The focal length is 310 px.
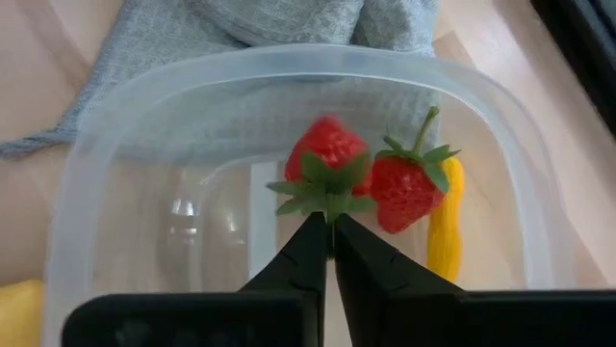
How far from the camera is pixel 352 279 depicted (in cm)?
8.1

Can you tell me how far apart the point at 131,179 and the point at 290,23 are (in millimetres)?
104

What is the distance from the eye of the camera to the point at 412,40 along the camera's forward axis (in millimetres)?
133

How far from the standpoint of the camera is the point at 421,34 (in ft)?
0.439

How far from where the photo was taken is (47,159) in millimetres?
141

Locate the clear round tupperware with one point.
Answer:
(105, 153)

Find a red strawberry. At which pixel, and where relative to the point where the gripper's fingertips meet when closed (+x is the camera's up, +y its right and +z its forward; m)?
(330,149), offset (0.027, -0.002, 0.004)

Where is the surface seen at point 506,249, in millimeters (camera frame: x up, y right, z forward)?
(-41, 108, 168)

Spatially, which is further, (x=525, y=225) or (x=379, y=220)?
(x=525, y=225)

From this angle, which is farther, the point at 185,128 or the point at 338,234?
the point at 185,128

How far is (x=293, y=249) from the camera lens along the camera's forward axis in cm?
7.6

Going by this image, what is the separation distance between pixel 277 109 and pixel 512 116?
13.5cm

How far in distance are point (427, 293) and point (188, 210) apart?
0.384ft

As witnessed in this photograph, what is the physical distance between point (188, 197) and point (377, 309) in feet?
0.357

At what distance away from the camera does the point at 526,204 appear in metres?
0.172

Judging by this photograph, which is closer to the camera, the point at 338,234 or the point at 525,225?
the point at 338,234

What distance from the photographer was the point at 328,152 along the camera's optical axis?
11.3 cm

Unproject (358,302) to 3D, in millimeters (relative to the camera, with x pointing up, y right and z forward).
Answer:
(-31, 13, 76)

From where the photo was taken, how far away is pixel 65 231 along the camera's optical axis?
0.139m
